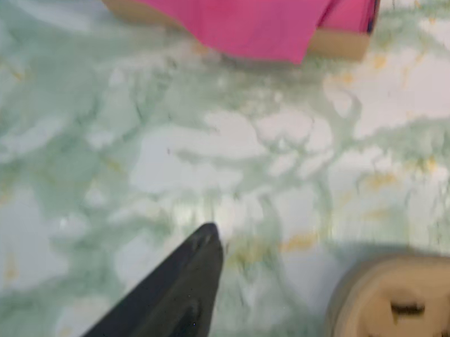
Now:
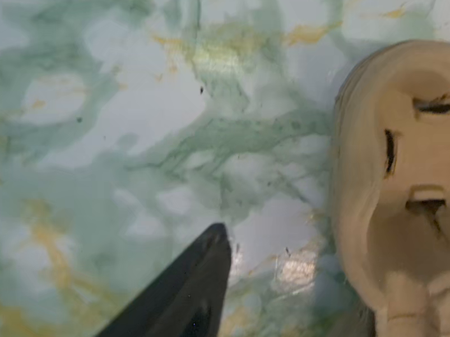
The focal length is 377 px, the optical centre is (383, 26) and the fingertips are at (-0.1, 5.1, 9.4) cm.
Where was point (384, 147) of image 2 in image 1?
out of view
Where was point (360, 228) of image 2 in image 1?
out of view
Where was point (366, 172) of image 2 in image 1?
out of view
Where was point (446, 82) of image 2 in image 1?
[415, 295]
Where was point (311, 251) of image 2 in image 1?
out of view
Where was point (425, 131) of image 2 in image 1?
[402, 336]
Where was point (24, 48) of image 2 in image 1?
[62, 276]
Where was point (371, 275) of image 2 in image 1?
out of view
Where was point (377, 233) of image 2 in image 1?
out of view
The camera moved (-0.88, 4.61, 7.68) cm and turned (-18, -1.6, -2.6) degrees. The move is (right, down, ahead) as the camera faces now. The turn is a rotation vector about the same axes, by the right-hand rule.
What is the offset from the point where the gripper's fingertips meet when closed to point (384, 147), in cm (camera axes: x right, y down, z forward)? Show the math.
Match in image 1: out of view, so can't triangulate
Estimated depth ≈ 17.1 cm
Right of the camera ≈ 0.1 cm
Down from the camera ≈ 5.2 cm
From the fingertips = (right, down, depth) - fingertips = (0.1, 5.2, 17.1) - (-0.1, 5.1, 9.4) = (0.2, 0.1, 7.7) cm
Between the fingers? no
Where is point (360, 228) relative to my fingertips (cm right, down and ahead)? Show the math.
Match in image 1: out of view, so can't triangulate
Estimated depth ≈ 15.0 cm
Right of the camera ≈ -0.9 cm
Down from the camera ≈ 7.5 cm
From the fingertips = (right, down, depth) - fingertips = (-0.9, 7.5, 15.0) - (-0.1, 5.1, 9.4) = (-0.8, 2.4, 5.6) cm
Between the fingers? no
